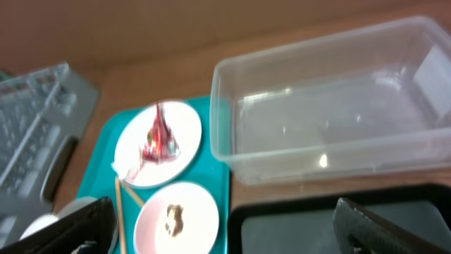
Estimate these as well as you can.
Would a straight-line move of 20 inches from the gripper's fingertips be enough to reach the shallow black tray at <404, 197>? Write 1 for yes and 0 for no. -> 1
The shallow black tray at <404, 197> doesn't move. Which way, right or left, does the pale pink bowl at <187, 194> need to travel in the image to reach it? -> right
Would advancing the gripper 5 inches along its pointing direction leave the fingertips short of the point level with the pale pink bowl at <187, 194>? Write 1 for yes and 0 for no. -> 1
